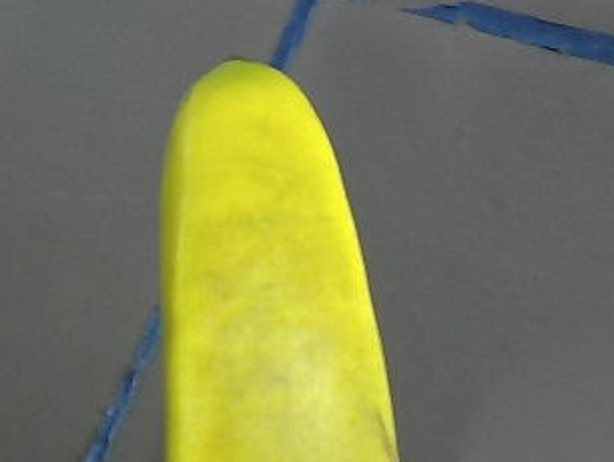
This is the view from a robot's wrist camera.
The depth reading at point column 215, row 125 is 14.6 cm.
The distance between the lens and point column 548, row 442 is 30.4 cm.
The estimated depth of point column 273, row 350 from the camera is 12.2 cm.
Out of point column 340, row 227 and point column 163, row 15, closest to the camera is point column 340, row 227.
